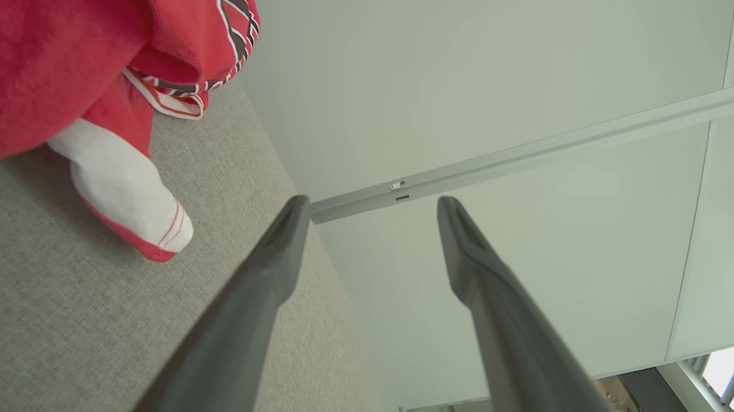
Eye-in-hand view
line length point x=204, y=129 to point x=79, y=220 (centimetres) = 13.7
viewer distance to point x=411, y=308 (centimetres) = 102.9
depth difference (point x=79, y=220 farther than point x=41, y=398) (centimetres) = 2.9
